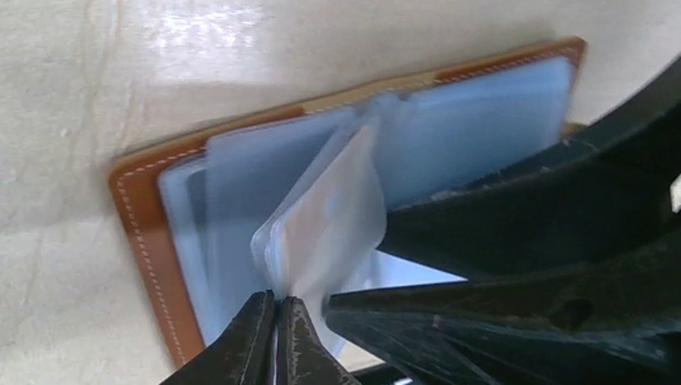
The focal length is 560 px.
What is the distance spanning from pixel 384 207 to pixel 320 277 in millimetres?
43

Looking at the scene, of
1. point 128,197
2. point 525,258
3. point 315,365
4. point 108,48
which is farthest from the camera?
point 525,258

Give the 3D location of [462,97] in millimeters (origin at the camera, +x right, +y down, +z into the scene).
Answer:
(39, -30, 181)

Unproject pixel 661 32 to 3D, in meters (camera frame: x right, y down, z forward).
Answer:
(0.124, -0.062, 0.223)

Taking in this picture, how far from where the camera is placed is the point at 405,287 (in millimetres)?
159

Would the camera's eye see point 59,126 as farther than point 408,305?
No

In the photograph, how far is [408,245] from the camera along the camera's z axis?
19.3 centimetres

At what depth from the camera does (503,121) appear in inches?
7.53

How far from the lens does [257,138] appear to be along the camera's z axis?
0.16 meters

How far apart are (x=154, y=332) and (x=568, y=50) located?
0.17m

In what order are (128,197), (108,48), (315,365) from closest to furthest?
(315,365), (108,48), (128,197)

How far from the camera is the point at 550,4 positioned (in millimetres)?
187

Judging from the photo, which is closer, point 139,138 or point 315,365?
point 315,365

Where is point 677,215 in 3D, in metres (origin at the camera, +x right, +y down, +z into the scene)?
(0.092, 0.006, 0.156)

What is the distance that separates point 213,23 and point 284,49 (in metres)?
0.02

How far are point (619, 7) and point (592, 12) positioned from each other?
13 mm

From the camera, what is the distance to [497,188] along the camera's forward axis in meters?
0.17

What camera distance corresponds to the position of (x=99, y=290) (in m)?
0.17

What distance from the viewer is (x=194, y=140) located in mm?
152

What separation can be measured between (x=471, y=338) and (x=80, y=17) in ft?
0.41

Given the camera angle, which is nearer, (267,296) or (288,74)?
(267,296)

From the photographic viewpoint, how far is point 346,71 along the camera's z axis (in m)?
0.16

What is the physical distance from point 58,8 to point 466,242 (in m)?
0.14
